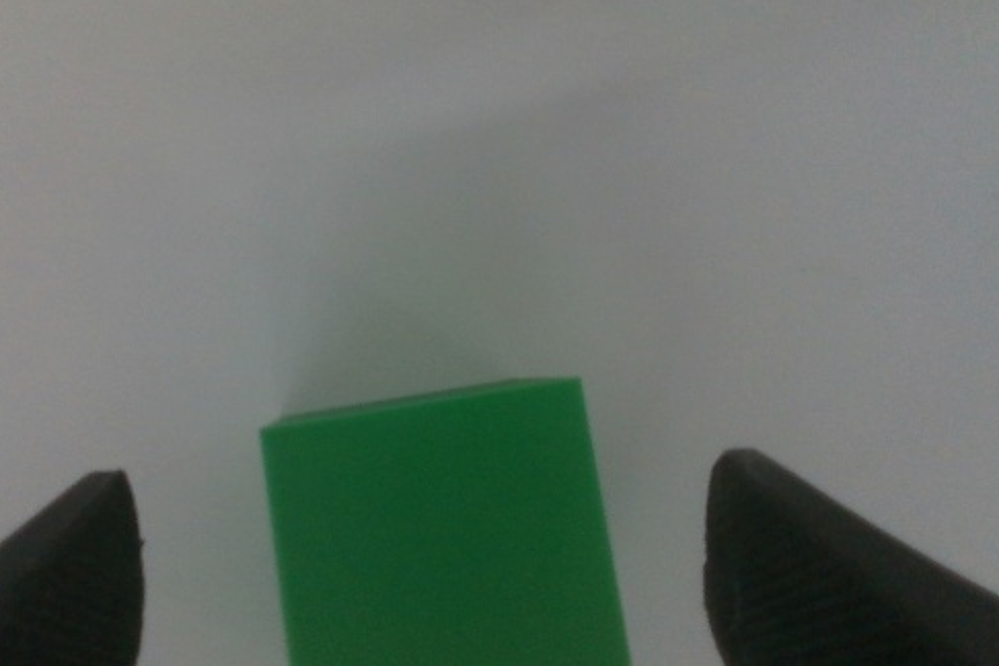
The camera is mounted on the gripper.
how far is the green cube away from the gripper tips -> About 1.8 centimetres
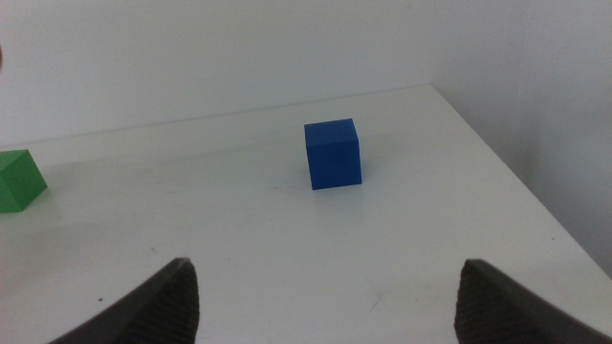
how far is the blue cube away from the gripper tips -> About 30.0 centimetres
